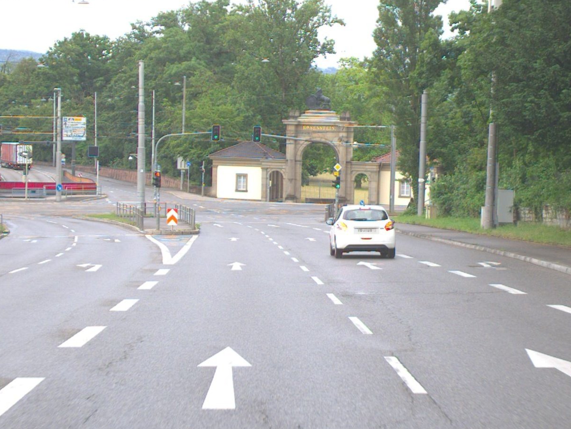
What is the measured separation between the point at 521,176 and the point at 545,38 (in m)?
28.9

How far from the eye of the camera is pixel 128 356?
54.3 feet

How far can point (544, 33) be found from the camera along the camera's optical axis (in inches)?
1988

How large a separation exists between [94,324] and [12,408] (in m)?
9.00

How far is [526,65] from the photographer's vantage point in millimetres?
51942

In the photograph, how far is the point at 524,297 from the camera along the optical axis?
2804 cm

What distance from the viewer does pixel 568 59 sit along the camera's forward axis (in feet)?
164

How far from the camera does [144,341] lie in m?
18.4

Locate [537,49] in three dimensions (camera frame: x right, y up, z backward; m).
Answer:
(7.84, 5.07, -50.33)

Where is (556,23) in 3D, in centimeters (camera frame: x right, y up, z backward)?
(843, 588, -5026)

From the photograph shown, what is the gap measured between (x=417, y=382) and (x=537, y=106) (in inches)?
1418

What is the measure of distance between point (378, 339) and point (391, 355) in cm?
213

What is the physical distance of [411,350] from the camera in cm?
1751

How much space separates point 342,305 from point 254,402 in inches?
505

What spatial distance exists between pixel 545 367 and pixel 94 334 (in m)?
6.06

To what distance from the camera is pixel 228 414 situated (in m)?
12.1

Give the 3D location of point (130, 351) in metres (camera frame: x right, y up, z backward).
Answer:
(-1.64, -1.43, -17.04)

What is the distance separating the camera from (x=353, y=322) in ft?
70.7
